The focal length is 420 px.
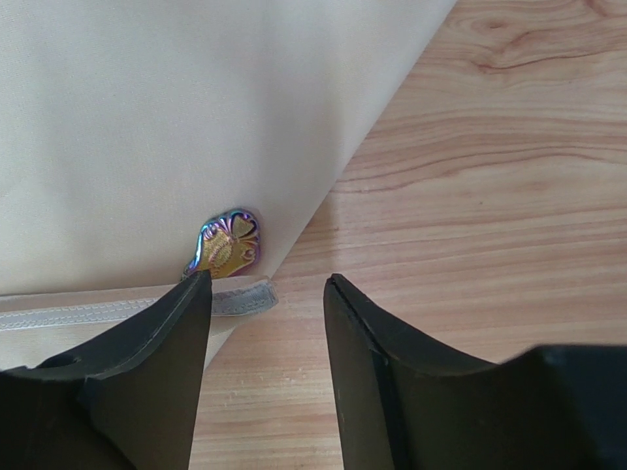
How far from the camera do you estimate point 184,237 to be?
0.176 m

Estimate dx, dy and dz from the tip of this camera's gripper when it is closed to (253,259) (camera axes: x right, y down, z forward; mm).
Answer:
(-9, -6, 31)

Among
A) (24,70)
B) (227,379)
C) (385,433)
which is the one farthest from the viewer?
(227,379)

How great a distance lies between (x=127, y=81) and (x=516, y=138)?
160 millimetres

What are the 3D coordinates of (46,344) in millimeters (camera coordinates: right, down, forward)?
(-123, 50, 180)

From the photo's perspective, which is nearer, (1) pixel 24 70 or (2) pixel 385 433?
(2) pixel 385 433

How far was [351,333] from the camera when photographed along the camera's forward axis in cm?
9.9

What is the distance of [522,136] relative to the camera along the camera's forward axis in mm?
184

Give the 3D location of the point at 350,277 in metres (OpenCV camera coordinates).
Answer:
(0.016, 0.019, 0.192)

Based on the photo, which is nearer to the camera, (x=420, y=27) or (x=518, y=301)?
(x=420, y=27)

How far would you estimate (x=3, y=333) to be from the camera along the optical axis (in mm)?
176

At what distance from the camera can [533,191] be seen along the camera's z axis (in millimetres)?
192

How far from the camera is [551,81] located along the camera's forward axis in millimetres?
179

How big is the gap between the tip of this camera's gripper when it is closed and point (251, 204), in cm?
4.1

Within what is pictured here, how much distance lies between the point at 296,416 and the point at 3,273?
15.2cm

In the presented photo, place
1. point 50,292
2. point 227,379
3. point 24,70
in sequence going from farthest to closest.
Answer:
point 227,379
point 50,292
point 24,70

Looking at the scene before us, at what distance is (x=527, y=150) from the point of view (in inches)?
7.32

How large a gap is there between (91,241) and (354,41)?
5.31 inches

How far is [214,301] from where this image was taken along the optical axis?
17.6 cm

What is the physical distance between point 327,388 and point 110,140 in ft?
0.494

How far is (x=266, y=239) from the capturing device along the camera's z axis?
18.1cm

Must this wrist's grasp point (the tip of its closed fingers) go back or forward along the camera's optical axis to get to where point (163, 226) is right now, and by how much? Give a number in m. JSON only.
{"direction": "forward", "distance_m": 0.025}

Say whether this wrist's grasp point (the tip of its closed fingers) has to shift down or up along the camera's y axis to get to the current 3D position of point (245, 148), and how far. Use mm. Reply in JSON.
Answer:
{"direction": "up", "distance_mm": 52}

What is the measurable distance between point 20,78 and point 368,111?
0.447 ft

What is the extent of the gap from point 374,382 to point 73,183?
0.146 m

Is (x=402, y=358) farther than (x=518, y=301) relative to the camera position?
No

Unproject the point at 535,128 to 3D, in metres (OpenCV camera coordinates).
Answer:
(0.091, -0.044, 0.184)
